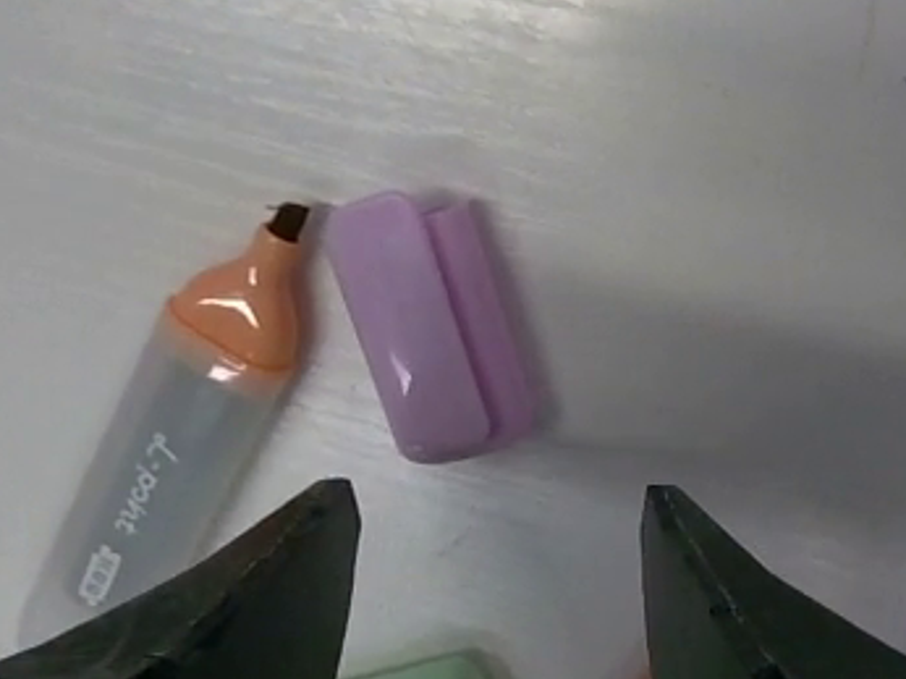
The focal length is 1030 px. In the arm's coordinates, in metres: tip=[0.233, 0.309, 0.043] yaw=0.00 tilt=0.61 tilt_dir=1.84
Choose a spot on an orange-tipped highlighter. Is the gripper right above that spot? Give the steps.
Orange-tipped highlighter: pixel (216, 365)
Spot straight below the gripper: (529, 446)
Error right in the image: about -0.049 m
Error up in the image: about 0.015 m
Image right, in the arm's axes = (cos(yaw), sin(yaw)) = (cos(0.00), sin(0.00)) = (1.000, 0.000)
Image up, in the arm's axes = (-sin(yaw), cos(yaw)) = (0.000, 1.000)
Move = error right * image right + error up * image up = -0.049 * (1.000, 0.000) + 0.015 * (0.000, 1.000) = (-0.049, 0.015) m
Goal = tip + move = (0.233, 0.309) + (-0.049, 0.015) = (0.184, 0.324) m
Distance to move = sqrt((-0.049)^2 + 0.015^2) = 0.051 m
Lined up (within 0.02 m)? 0.051 >= 0.02, so no
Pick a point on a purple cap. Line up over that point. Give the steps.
Purple cap: pixel (415, 268)
Spot straight below the gripper: (529, 446)
Error right in the image: about -0.015 m
Error up in the image: about 0.032 m
Image right, in the arm's axes = (cos(yaw), sin(yaw)) = (cos(0.00), sin(0.00)) = (1.000, 0.000)
Image up, in the arm's axes = (-sin(yaw), cos(yaw)) = (0.000, 1.000)
Move = error right * image right + error up * image up = -0.015 * (1.000, 0.000) + 0.032 * (0.000, 1.000) = (-0.015, 0.032) m
Goal = tip + move = (0.233, 0.309) + (-0.015, 0.032) = (0.218, 0.341) m
Distance to move = sqrt((-0.015)^2 + 0.032^2) = 0.035 m
Lined up to begin with (within 0.02 m)? 0.035 >= 0.02, so no
